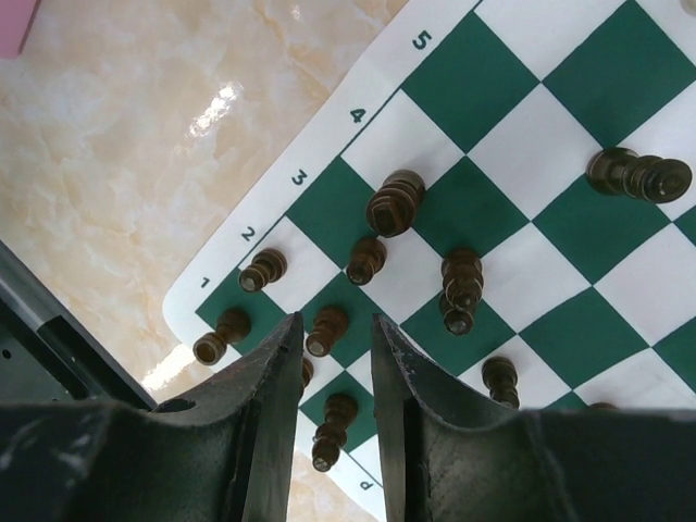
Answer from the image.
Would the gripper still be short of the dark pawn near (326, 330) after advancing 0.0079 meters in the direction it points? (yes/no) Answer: Yes.
